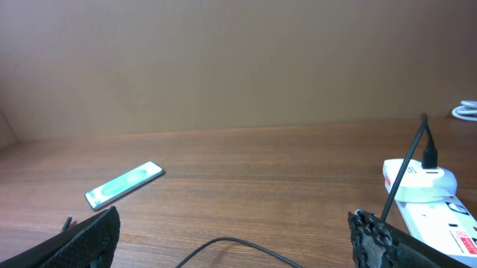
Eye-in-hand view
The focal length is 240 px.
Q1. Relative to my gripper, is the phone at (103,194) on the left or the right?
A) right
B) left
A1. B) left

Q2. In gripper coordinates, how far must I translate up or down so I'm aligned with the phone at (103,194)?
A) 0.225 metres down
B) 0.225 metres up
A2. A) 0.225 metres down

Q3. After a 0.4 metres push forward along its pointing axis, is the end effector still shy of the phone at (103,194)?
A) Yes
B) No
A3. B) No

